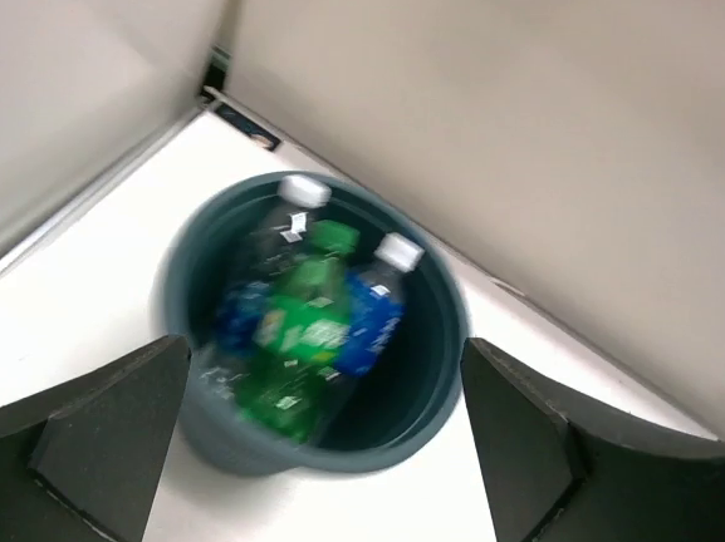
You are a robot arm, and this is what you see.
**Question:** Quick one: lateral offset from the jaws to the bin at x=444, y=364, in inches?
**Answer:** Right by 3.4 in

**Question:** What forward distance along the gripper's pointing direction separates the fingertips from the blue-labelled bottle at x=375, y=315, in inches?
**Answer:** 5.8 in

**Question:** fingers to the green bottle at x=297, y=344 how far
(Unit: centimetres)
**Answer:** 20.0 cm

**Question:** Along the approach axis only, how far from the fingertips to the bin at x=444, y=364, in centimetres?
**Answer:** 11.9 cm

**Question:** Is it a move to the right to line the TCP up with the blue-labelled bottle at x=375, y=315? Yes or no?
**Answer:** Yes

